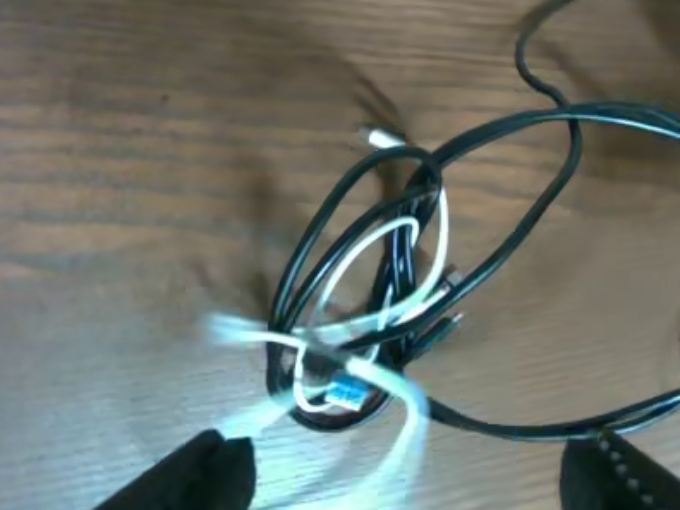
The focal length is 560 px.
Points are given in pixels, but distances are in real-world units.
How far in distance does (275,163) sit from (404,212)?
2.56 inches

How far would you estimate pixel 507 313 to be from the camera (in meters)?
0.301

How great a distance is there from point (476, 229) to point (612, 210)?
94 mm

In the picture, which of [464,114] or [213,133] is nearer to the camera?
[213,133]

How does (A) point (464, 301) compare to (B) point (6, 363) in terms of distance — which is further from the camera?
(A) point (464, 301)

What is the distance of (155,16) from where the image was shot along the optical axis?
258 millimetres

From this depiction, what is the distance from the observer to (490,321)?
299 mm

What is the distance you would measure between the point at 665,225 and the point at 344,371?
0.745 feet

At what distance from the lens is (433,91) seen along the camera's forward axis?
11.47 inches

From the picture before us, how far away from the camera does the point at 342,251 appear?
267 mm

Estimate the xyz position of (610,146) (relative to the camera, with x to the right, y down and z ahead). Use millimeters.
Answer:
(164, -66, 321)

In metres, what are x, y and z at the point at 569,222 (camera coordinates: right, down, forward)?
(0.134, -0.019, 0.313)

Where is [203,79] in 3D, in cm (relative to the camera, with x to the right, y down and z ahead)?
(-6.0, -7.9, 26.2)

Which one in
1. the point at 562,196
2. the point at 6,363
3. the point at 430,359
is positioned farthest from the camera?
the point at 562,196

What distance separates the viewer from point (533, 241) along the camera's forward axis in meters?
0.306

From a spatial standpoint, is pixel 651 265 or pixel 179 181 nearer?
pixel 179 181

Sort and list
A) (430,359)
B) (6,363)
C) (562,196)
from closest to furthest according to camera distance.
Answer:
(6,363)
(430,359)
(562,196)

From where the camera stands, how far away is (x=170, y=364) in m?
0.258

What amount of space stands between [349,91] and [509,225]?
112 millimetres

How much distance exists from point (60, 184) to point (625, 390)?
320 mm

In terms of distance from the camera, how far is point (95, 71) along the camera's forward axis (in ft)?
0.824

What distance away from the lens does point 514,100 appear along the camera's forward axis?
304 mm

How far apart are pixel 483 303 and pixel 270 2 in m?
0.184
